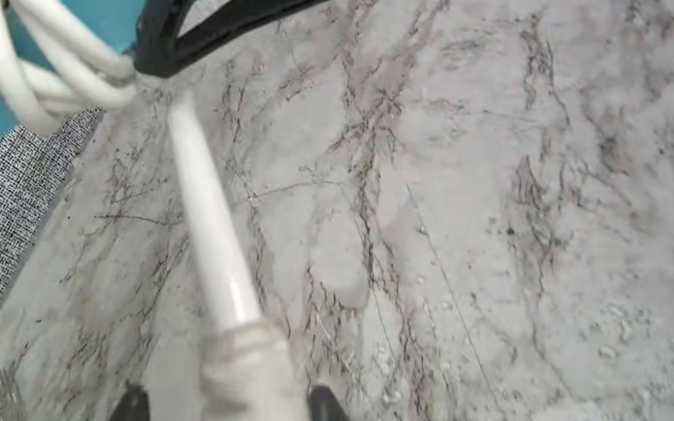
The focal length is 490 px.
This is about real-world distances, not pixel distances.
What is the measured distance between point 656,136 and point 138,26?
1.212 feet

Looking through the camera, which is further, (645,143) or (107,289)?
(107,289)

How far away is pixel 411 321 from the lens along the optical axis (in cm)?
36.9

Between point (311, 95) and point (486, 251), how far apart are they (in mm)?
212

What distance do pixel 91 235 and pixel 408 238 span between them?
321 millimetres

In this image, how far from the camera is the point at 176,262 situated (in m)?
0.441

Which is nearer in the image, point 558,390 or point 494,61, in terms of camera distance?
point 558,390

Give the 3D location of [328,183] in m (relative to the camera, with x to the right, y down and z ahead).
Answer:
(-0.010, -0.023, 0.436)

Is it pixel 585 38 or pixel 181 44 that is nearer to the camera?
pixel 181 44

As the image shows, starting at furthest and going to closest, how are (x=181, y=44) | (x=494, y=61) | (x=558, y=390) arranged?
1. (x=494, y=61)
2. (x=558, y=390)
3. (x=181, y=44)

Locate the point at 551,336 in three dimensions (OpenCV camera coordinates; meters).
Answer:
(0.121, 0.067, 0.347)

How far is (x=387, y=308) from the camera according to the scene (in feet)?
1.236

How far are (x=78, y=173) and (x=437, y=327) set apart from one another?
0.421 metres

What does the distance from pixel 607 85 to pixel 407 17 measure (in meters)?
0.179

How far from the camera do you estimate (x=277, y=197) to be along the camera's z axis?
0.444m

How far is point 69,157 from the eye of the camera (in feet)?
1.878

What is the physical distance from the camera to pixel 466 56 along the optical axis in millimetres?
462

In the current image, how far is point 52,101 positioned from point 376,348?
286 mm

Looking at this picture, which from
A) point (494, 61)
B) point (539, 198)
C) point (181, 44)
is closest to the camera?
point (181, 44)

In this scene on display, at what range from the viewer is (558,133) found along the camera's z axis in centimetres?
40.7

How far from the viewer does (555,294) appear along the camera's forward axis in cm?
35.8

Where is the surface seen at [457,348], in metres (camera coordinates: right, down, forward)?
(0.071, 0.079, 0.355)

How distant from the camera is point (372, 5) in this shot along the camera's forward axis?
1.728 ft
